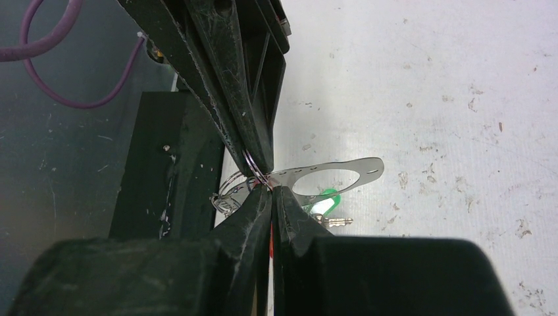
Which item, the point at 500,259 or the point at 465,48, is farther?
the point at 465,48

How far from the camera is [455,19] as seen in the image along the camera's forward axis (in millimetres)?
402

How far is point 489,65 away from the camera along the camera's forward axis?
374 millimetres

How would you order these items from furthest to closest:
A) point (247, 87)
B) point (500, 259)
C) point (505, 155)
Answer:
1. point (505, 155)
2. point (500, 259)
3. point (247, 87)

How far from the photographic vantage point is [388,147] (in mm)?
357

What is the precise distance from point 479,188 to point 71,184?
1.722 feet

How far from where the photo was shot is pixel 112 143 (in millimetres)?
404

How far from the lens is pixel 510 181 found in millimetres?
327

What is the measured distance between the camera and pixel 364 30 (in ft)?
1.360

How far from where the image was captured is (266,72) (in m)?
0.170

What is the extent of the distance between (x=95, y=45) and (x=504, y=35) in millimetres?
616

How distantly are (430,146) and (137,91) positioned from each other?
0.416 meters

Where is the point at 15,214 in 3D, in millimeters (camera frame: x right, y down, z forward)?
(-361, 78, 389)

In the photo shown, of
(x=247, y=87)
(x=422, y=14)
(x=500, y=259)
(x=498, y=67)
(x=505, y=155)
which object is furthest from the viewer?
(x=422, y=14)

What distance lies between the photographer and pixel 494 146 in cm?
34.1

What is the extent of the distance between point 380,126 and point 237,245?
0.332 metres

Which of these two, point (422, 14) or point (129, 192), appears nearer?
point (129, 192)

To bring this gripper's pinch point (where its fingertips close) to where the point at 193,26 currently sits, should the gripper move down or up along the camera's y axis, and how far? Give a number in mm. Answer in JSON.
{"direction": "up", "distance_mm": 79}

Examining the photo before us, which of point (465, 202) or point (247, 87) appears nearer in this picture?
point (247, 87)

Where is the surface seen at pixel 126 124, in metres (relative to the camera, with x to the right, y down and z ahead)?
(-0.218, -0.047, 0.412)

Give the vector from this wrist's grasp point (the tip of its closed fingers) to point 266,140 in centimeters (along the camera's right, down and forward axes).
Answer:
(-0.3, -2.7, 0.1)

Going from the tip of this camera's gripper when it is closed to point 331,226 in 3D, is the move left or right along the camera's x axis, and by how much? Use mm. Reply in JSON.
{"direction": "right", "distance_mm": 67}

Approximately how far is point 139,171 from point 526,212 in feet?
1.550

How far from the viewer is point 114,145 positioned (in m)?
0.404

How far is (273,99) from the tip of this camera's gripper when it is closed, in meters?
0.055

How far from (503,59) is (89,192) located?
583 mm

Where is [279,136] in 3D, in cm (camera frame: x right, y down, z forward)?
(0.3, -2.8, 37.9)
